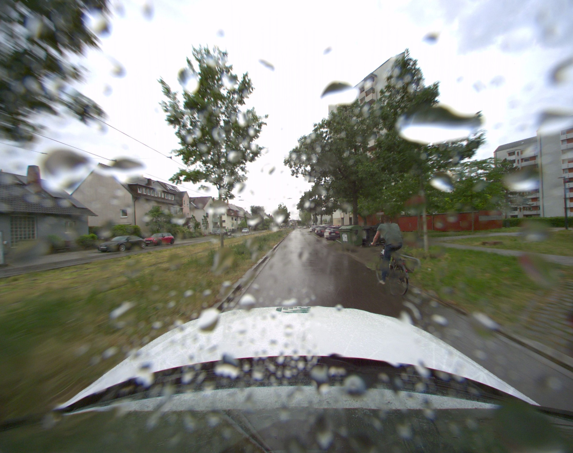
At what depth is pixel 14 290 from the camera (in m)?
6.49

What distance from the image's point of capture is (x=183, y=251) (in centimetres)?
1602

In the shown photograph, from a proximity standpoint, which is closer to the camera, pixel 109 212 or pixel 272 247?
pixel 272 247

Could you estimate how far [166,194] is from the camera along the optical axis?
41828mm

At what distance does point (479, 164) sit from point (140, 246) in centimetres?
3308

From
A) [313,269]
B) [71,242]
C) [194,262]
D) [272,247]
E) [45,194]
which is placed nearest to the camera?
[313,269]

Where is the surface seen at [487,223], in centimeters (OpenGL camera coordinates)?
(2238, 19, -2433)

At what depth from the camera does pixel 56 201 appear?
2315 cm

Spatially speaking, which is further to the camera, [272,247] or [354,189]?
[354,189]

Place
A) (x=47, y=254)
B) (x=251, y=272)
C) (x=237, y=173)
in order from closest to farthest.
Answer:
(x=251, y=272)
(x=237, y=173)
(x=47, y=254)

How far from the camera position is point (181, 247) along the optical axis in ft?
63.5

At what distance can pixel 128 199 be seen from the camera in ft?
105

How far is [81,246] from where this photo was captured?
67.1ft

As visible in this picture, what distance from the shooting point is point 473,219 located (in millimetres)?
24061

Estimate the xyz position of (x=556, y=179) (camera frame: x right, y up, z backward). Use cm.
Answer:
(7496, 1257, -6041)

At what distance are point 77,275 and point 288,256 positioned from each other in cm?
855

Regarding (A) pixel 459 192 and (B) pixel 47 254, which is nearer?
(B) pixel 47 254

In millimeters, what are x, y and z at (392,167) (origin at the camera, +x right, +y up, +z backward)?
(3930, 2178, -8268)

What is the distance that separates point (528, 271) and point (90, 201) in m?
45.3

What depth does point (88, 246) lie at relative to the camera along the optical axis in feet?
66.4

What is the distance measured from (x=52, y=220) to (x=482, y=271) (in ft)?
109

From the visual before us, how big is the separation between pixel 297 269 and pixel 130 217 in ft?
113

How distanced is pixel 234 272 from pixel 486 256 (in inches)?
327
